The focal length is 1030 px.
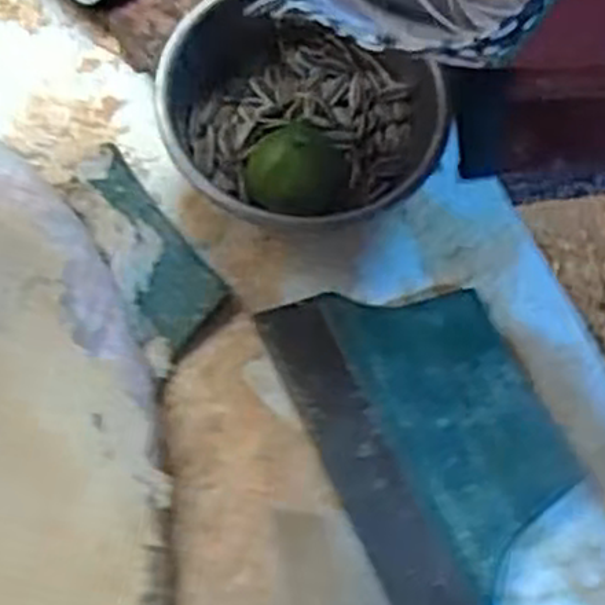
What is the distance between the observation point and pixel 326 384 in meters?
0.581

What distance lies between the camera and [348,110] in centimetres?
62.8

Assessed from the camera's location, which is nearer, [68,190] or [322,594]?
[322,594]

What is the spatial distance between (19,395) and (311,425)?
0.155 meters

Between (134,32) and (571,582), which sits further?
(134,32)

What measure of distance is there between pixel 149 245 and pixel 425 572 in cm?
23.4

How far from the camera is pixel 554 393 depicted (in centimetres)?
59.6

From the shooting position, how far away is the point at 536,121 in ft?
2.077

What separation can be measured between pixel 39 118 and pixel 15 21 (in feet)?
0.242

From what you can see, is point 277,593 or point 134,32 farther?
point 134,32

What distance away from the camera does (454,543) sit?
54.9cm

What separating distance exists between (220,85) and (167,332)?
15.4cm

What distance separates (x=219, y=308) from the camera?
23.35 inches

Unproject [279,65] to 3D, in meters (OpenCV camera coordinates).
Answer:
(-0.014, -0.149, 0.635)

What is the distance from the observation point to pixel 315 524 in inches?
21.89

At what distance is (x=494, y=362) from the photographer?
57.8 cm

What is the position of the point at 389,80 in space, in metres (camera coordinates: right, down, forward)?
(0.055, -0.139, 0.633)

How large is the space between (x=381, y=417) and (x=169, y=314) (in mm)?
131

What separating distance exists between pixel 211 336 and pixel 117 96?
6.52 inches

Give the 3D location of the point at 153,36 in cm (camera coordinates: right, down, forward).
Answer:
(-9.4, -16.7, 63.8)

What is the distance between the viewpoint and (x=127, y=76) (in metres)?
0.639
